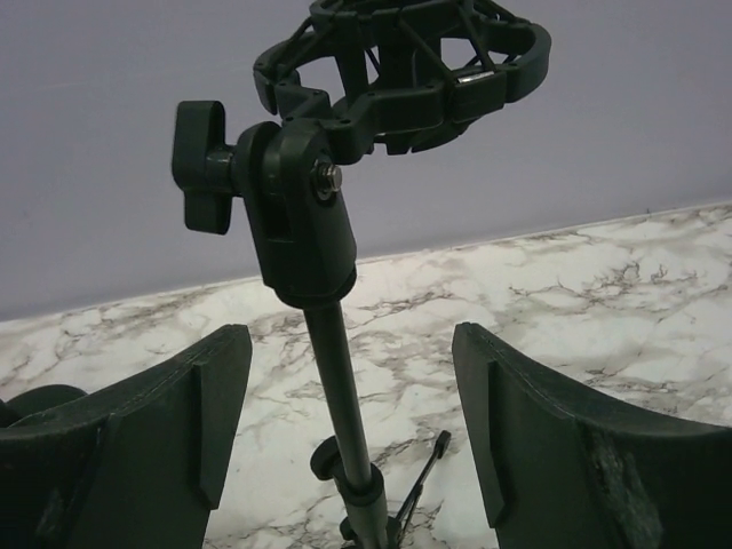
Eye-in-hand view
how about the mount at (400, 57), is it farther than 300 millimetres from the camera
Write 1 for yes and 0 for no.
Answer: 0
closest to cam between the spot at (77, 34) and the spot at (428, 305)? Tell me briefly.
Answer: The nearer one is the spot at (77, 34).
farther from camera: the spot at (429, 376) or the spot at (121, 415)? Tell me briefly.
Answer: The farther one is the spot at (429, 376).
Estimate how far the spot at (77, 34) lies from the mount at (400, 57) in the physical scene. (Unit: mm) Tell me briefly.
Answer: Close to 362 millimetres.
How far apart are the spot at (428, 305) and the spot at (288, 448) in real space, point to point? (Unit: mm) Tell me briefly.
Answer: 201 millimetres or so.
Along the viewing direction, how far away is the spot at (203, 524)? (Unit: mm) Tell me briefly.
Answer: Roughly 109 millimetres from the viewpoint.
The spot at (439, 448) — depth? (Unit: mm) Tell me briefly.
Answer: Around 354 millimetres.
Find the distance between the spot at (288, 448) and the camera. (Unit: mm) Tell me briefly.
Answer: About 369 millimetres.
